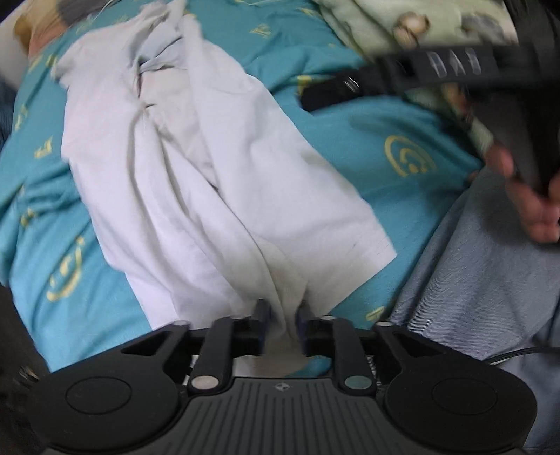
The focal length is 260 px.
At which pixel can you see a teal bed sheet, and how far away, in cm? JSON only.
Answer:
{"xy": [368, 150], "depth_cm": 27.3}

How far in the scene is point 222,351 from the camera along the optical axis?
7.3cm

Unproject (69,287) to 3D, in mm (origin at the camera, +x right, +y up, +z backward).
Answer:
(-220, -58, -202)

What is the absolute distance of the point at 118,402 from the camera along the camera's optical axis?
0.043 m

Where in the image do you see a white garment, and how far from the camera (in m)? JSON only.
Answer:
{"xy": [196, 168], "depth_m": 0.212}

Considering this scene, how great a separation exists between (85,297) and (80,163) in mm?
132

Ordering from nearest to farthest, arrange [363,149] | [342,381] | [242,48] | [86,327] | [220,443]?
1. [220,443]
2. [342,381]
3. [86,327]
4. [363,149]
5. [242,48]

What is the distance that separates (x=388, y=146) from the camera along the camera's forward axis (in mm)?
277

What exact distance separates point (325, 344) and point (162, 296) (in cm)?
14.2

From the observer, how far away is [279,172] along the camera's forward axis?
21.3cm

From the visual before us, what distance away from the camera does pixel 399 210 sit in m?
0.247

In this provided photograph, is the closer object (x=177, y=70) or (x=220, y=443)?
(x=220, y=443)

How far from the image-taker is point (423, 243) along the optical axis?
237 mm

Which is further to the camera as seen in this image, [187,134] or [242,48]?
[242,48]

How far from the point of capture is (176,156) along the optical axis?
0.212 m

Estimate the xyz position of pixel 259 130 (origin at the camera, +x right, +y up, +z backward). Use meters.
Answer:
(-0.019, 0.090, -0.232)

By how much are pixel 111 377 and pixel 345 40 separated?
0.508 m

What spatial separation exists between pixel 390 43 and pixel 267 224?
0.338 metres

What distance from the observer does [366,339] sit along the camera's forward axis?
3.39 inches
